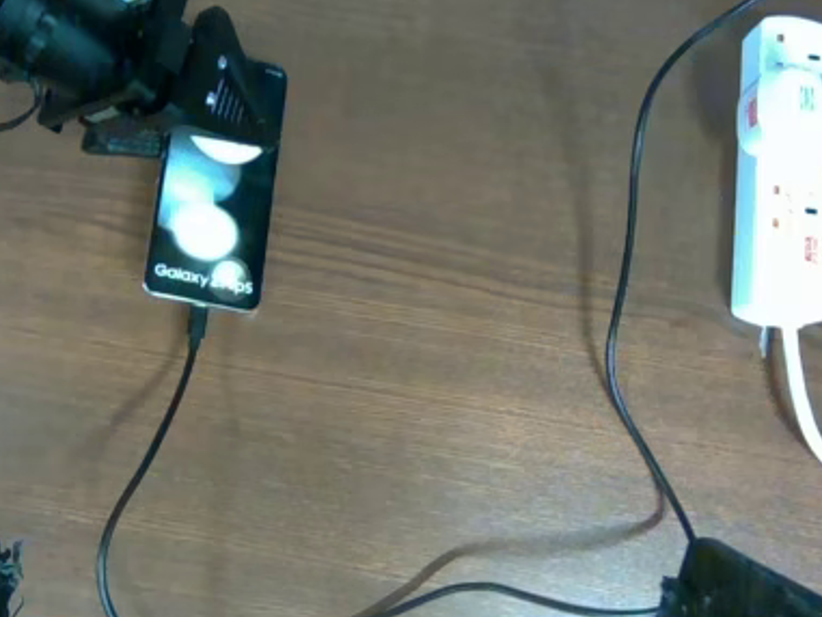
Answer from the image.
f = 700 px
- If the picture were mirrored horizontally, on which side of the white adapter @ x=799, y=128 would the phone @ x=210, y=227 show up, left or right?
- right
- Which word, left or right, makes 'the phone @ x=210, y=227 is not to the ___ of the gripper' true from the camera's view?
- right
